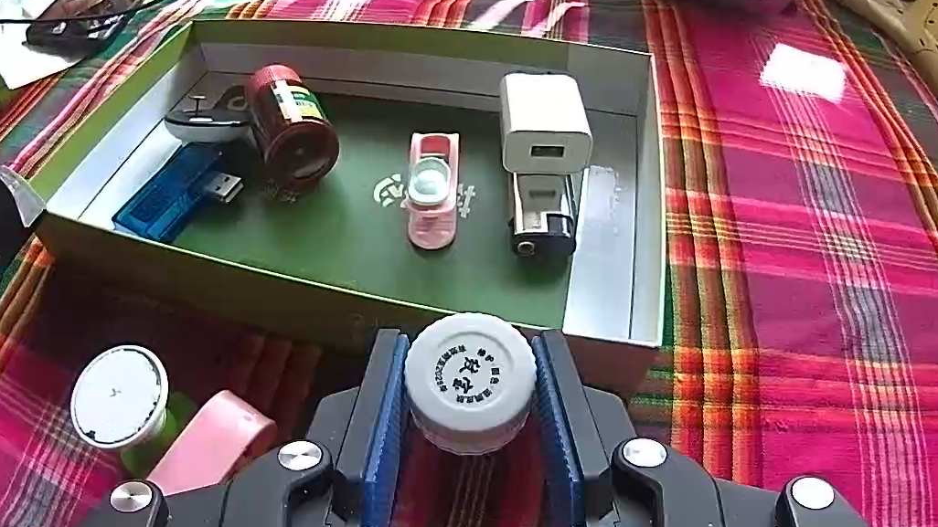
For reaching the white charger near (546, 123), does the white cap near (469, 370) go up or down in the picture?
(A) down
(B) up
B
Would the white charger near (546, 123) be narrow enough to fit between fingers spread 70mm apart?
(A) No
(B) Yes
B
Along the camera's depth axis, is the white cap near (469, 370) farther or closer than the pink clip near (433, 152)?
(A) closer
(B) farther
A
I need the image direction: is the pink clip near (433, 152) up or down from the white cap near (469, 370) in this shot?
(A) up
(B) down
A
